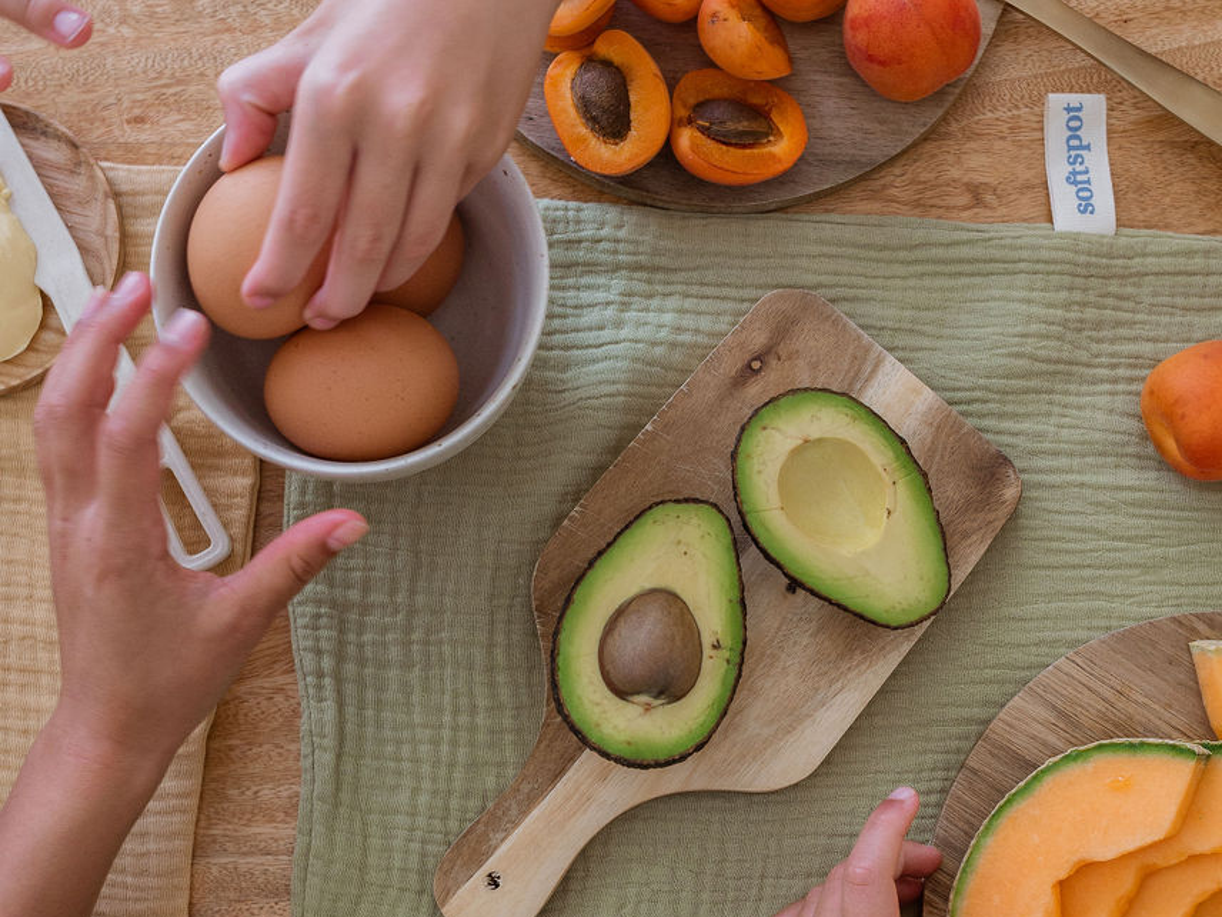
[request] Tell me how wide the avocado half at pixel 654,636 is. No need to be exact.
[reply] 2 inches.
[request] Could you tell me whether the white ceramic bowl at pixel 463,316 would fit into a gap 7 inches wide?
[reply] Yes.
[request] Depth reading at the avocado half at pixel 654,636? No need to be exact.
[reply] 23 inches.
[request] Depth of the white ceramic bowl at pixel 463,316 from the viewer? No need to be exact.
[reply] 23 inches.
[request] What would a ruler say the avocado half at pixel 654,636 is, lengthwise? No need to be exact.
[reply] 3 inches.
